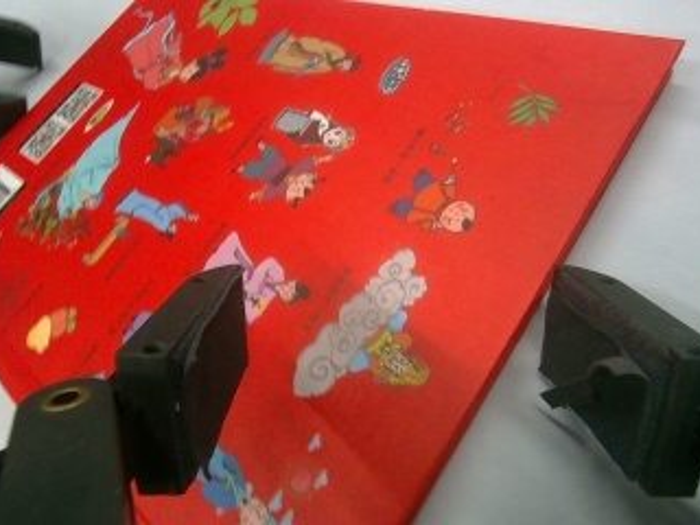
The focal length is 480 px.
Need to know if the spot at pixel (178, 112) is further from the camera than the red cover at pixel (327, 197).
yep
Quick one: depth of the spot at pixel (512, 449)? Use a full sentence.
The picture puts the spot at pixel (512, 449) at a depth of 10.1 cm.
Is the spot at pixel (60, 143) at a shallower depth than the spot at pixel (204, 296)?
nope
